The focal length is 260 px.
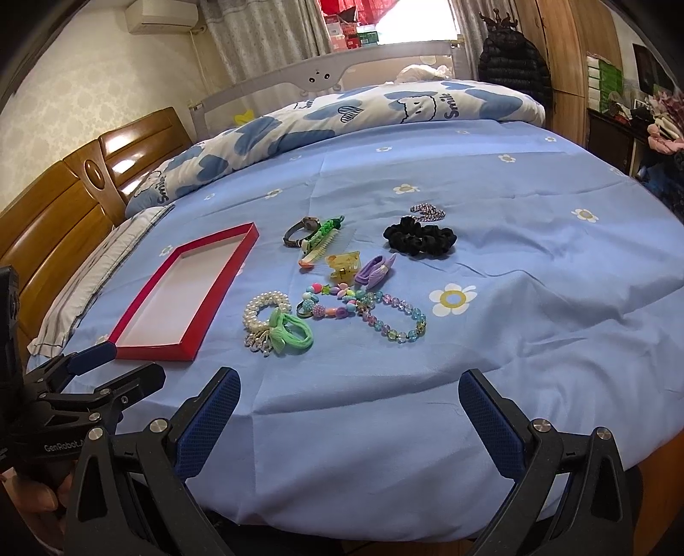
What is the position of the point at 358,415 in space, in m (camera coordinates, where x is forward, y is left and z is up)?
(0.178, -0.007, -0.089)

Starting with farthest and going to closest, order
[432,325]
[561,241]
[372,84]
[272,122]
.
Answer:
[372,84] > [272,122] > [561,241] > [432,325]

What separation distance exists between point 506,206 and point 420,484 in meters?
0.392

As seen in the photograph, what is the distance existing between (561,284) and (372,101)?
3.238ft

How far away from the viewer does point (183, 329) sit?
11.94 inches

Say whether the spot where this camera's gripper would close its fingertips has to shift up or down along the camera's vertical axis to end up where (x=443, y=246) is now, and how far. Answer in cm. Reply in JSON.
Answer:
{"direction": "up", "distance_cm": 9.1}

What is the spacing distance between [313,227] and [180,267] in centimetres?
29.3

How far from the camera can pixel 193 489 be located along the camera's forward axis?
151 millimetres

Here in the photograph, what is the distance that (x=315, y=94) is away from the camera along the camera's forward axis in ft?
4.313

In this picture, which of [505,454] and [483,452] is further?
[483,452]

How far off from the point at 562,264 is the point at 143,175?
5.813 ft

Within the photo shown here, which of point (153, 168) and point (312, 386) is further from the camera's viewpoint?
point (153, 168)

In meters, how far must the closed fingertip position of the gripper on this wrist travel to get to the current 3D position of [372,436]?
0.074

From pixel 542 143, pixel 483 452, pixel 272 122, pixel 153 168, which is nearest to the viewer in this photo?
pixel 483 452

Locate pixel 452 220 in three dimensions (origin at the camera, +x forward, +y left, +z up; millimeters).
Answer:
(348, -151, 105)

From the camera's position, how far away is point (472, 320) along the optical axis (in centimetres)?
20.2

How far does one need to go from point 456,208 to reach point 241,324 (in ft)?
1.144

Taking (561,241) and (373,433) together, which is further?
(561,241)

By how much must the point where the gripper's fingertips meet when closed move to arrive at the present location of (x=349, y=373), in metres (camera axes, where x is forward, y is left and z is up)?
(0.075, -0.001, -0.027)

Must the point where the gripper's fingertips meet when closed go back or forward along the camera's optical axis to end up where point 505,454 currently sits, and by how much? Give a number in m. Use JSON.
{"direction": "back", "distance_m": 0.066}

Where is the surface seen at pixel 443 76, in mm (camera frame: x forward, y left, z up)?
(1161, -607, 1375)

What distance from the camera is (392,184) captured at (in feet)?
1.580

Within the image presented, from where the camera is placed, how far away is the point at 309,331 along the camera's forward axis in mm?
247

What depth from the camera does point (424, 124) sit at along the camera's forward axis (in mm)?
783

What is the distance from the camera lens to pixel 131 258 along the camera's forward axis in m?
0.620

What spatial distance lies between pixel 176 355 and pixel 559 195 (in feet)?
2.110

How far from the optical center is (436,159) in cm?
54.8
